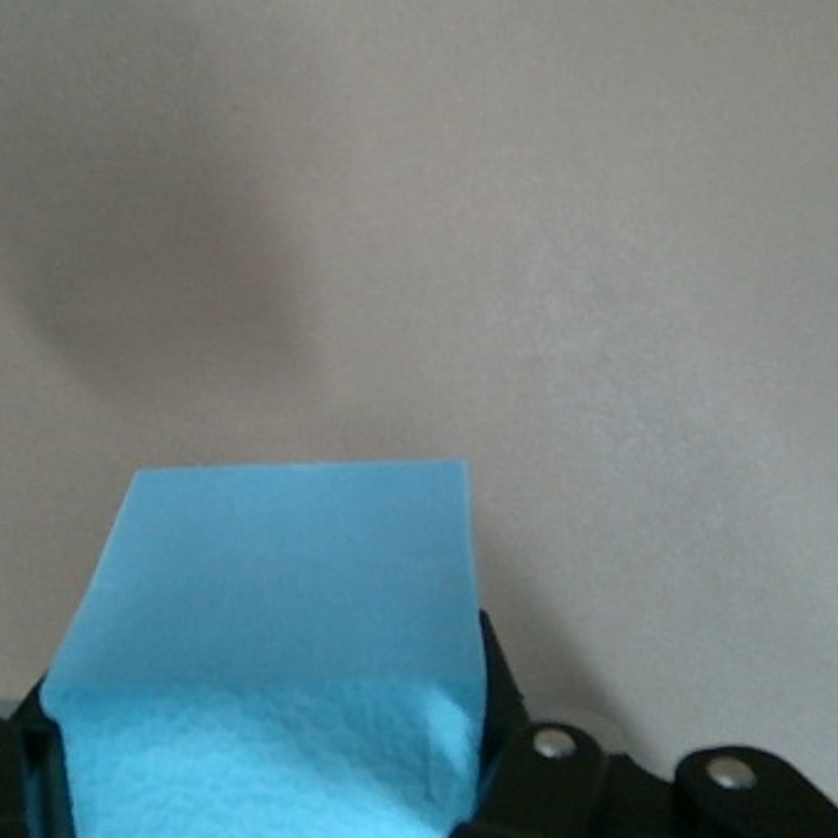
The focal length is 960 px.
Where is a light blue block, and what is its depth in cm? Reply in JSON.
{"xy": [261, 689], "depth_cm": 12.6}
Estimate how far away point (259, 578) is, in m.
0.150
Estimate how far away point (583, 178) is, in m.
0.261
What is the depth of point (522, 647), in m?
0.306
